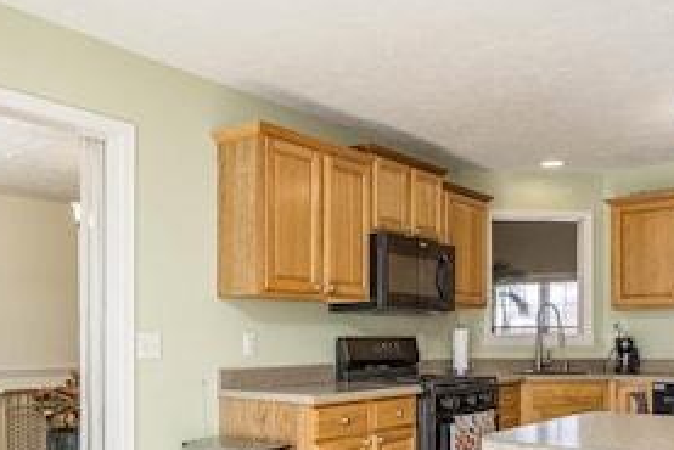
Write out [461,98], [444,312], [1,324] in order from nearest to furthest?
[461,98], [444,312], [1,324]

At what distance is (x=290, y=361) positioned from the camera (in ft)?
13.2

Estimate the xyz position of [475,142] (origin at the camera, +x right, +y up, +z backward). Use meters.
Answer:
(0.90, 0.51, -4.95)

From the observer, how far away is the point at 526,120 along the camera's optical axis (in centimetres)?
446

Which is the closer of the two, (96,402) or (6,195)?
(96,402)

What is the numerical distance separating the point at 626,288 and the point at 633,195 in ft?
2.22

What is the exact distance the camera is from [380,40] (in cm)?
327

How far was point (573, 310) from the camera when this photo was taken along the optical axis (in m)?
5.67

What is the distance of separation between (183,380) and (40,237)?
369 cm

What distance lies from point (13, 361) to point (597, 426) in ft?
17.8

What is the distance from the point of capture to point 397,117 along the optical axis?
441cm

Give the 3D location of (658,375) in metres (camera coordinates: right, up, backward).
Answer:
(2.15, -1.02, -4.93)

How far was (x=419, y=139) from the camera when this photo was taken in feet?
16.1

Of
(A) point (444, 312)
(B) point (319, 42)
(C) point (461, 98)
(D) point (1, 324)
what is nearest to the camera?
(B) point (319, 42)

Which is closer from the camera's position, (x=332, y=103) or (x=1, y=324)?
(x=332, y=103)

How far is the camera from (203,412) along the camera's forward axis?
11.5 feet

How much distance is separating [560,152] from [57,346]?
4529 millimetres

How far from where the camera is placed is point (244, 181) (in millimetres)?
3595

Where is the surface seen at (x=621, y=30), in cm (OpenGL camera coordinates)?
(116, 78, -318)

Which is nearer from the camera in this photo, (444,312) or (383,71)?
(383,71)

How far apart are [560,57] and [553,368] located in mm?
2715

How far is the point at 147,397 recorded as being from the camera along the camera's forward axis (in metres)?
3.25

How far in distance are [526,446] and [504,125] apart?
308cm
